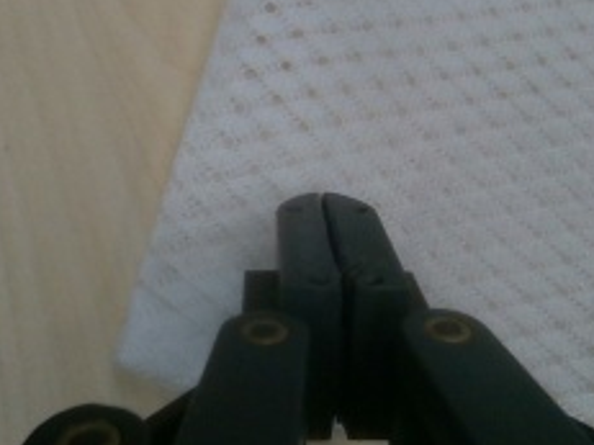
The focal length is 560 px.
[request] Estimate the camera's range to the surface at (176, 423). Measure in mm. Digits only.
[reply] 64
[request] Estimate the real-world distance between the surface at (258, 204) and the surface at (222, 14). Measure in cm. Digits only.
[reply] 5.0
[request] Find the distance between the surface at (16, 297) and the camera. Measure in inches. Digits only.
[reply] 4.3
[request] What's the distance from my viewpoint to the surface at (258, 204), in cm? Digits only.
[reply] 10.2
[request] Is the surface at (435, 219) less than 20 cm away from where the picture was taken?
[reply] Yep
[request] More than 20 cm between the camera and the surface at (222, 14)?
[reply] Nope
